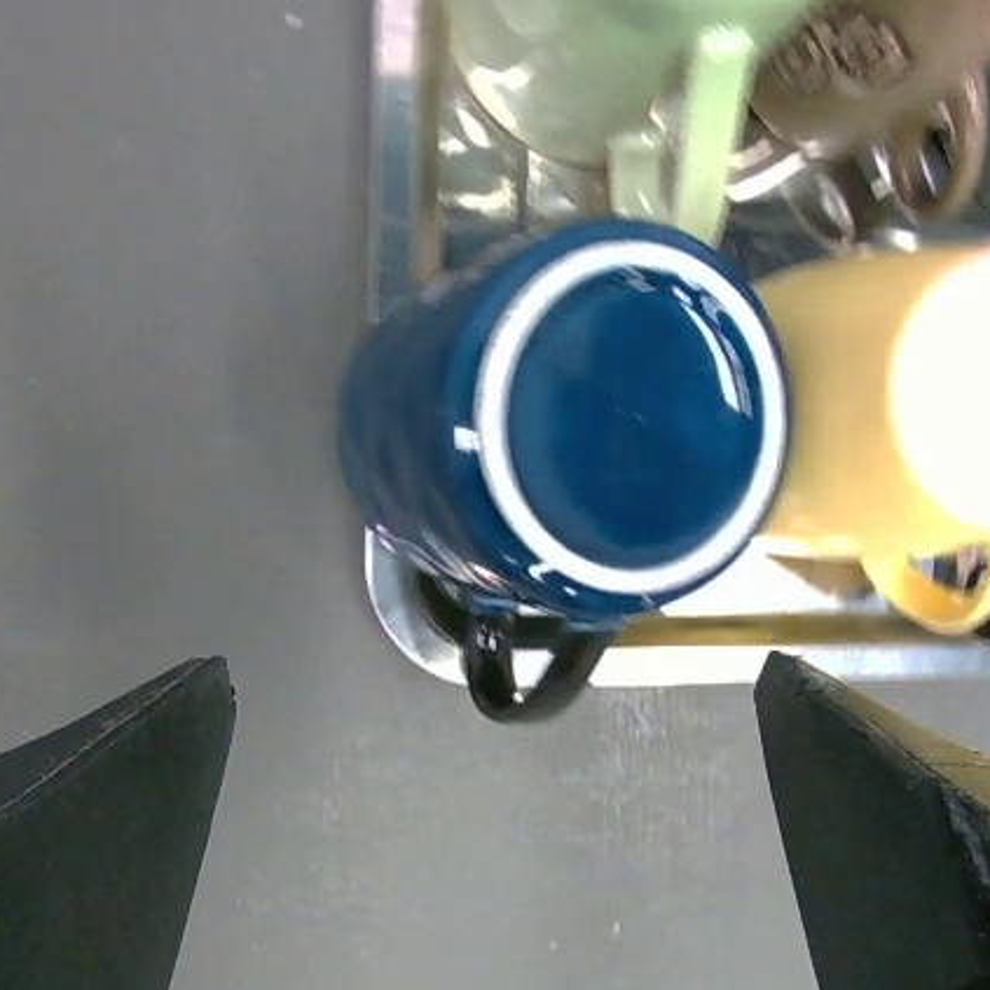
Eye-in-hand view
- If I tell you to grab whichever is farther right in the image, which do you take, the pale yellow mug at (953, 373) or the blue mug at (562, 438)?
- The pale yellow mug
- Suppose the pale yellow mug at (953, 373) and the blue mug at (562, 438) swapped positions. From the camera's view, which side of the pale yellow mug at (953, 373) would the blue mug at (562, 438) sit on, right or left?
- Right
